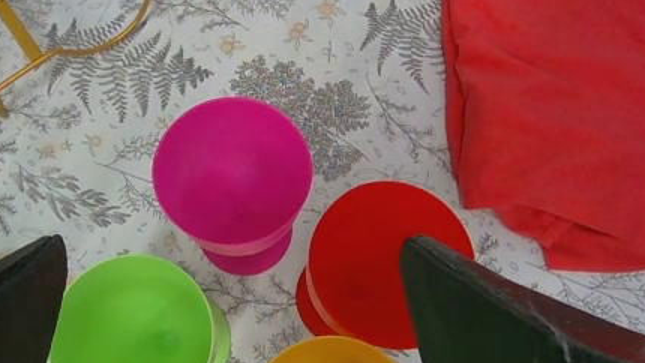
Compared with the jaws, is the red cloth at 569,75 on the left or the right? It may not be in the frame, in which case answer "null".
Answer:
right
